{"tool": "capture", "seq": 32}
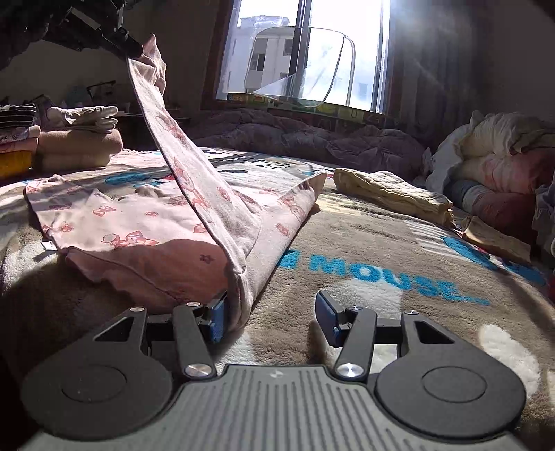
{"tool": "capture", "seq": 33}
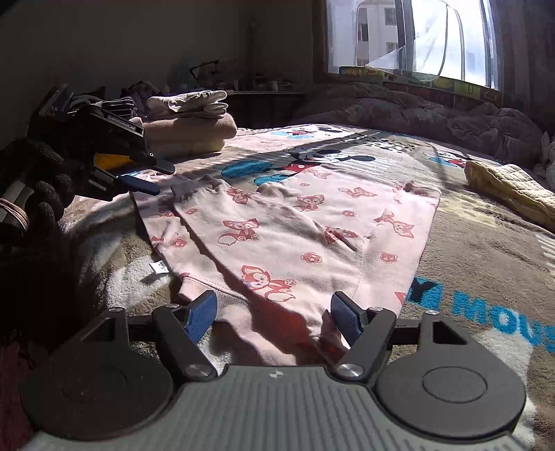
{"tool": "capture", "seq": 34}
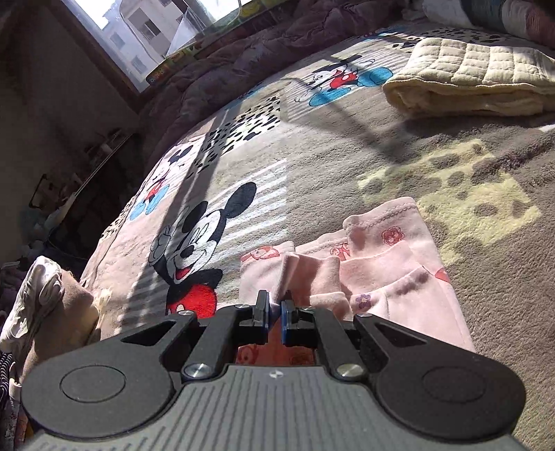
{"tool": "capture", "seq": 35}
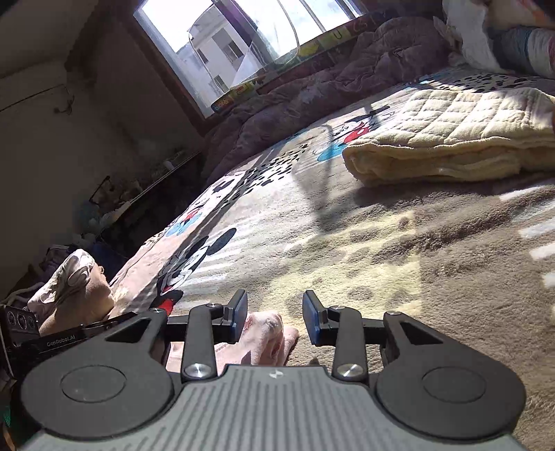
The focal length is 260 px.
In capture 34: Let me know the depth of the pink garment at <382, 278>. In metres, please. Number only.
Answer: 0.16
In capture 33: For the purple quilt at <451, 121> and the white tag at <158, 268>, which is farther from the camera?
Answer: purple quilt
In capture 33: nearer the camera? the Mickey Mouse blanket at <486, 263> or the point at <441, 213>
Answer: Mickey Mouse blanket at <486, 263>
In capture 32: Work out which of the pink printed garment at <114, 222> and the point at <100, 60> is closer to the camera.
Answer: pink printed garment at <114, 222>
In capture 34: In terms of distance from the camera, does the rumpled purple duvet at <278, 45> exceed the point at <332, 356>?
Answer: yes
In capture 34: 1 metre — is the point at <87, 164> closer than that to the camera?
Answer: no
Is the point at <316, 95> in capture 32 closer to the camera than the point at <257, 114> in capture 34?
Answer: no
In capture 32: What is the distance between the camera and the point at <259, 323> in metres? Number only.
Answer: 0.15
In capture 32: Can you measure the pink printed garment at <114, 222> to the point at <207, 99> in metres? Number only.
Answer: 1.97
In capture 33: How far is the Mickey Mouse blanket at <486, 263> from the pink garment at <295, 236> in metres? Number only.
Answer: 0.20
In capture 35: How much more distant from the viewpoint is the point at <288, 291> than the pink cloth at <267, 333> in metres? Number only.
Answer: 0.08
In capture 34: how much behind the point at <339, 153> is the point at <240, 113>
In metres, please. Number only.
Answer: 0.46
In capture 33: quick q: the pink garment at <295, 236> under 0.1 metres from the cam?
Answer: no
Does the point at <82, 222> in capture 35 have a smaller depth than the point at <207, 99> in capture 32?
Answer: yes
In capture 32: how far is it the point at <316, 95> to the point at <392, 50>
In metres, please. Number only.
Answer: 0.71
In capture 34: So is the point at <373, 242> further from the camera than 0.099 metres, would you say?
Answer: yes
